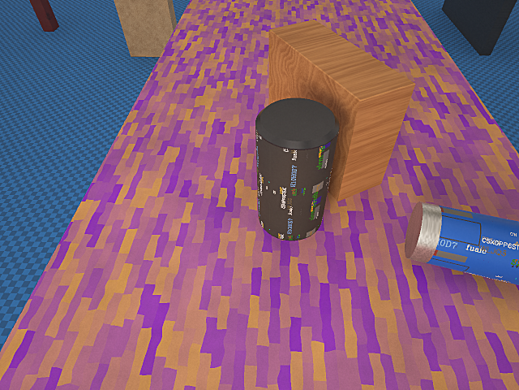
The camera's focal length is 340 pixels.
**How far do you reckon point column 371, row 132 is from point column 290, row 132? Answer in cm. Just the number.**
9.8

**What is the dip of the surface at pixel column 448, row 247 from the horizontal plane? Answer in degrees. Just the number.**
59

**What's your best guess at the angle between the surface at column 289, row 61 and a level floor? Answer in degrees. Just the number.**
90

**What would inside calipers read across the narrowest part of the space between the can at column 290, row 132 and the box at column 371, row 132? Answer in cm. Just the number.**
2.3

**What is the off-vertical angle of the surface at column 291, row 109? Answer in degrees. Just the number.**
90

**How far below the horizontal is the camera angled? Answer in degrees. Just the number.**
47

